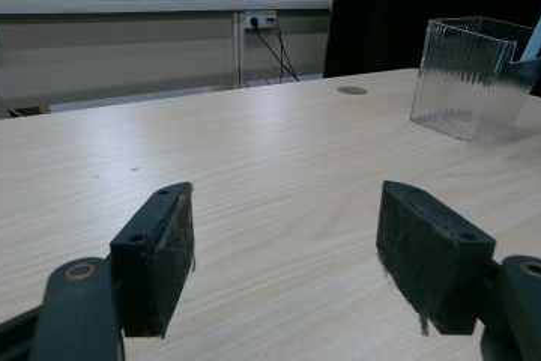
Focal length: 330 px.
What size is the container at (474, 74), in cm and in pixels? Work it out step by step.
Physical size ≈ 12.5 cm
Edges: (419, 65), (529, 91)
Size in the image = √((529 - 419)² + (91 - 65)²) = 113 px
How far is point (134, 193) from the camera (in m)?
0.265
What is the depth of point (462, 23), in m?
0.389
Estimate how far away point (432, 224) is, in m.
0.076
